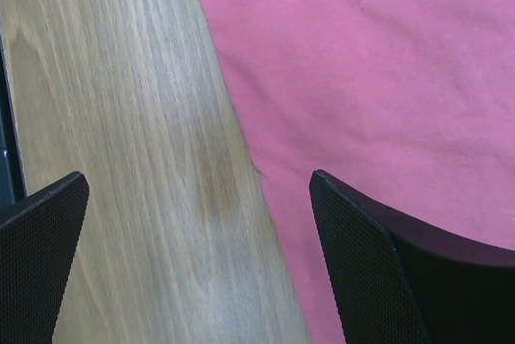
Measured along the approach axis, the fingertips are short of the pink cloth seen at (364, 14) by 10.7 cm.
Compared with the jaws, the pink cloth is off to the right.
